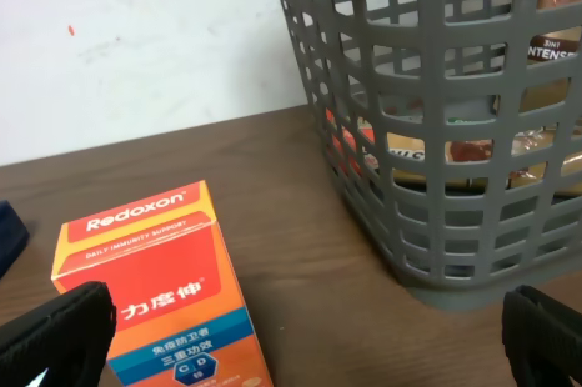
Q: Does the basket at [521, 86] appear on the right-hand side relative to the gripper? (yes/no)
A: yes
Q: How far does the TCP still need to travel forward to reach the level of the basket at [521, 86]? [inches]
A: 4 inches
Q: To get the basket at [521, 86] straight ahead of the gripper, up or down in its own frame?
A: up
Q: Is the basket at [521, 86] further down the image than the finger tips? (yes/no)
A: no
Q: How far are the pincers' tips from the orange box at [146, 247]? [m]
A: 0.10 meters
